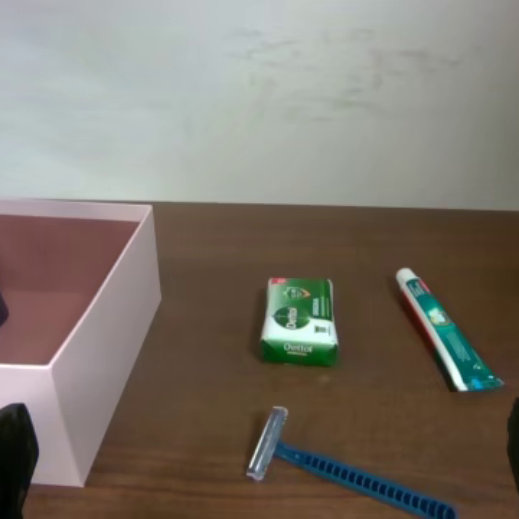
(1) Counting pixel columns from the left edge, does the toothpaste tube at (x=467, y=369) sit in a higher-numbered column than the green soap pack?
Solution: Yes
(2) Seen from the camera, does reaching the toothpaste tube from its right put the hand between the green soap pack and the toothpaste tube?
Solution: No
